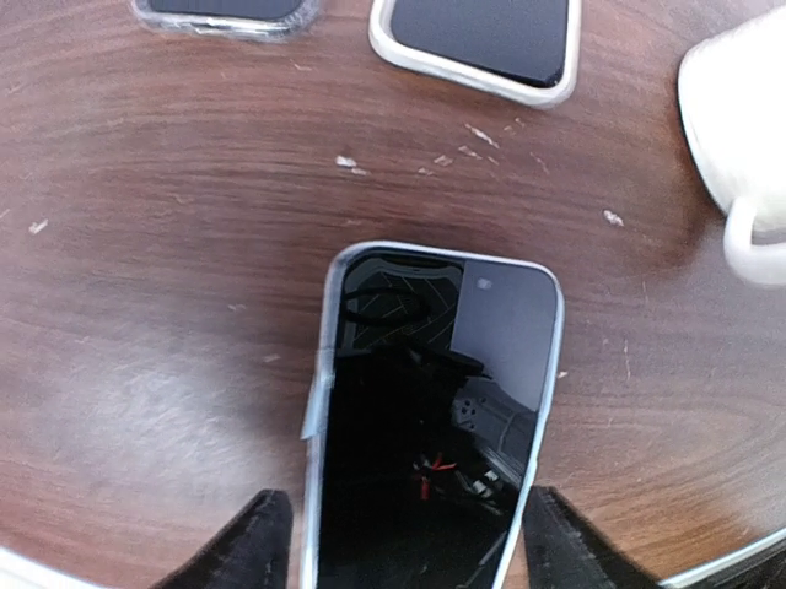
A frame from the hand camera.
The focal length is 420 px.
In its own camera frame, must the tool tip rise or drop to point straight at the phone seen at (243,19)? up
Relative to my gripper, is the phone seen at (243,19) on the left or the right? left
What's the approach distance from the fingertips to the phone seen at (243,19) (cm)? 8.2
